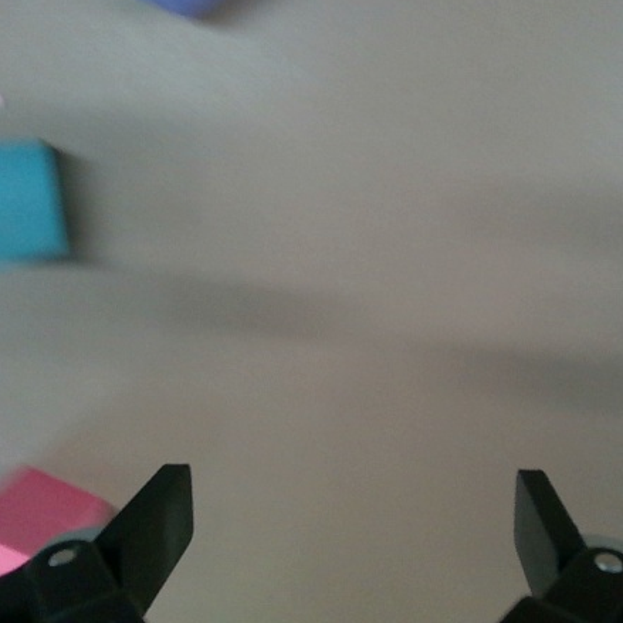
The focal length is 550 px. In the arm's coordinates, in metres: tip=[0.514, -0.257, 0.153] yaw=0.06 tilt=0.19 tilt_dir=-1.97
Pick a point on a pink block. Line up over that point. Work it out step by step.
Pink block: at (33, 508)
Going straight down, the gripper lands at: (394, 324)
Gap right in the image: about -0.234 m
Gap up in the image: about -0.119 m
Image right, in the arm's axes = (cos(yaw), sin(yaw)) = (cos(0.06), sin(0.06)) = (0.998, 0.060)
Image up, in the arm's axes = (-sin(yaw), cos(yaw)) = (-0.060, 0.998)
Move = gap right * image right + gap up * image up = -0.234 * (0.998, 0.060) + (-0.119) * (-0.060, 0.998) = (-0.226, -0.133) m
Target = tip + move = (0.514, -0.257) + (-0.226, -0.133) = (0.288, -0.390) m
Distance to move = sqrt((-0.226)^2 + (-0.133)^2) = 0.262 m
Already lined up (within 0.02 m)? 0.262 >= 0.02, so no
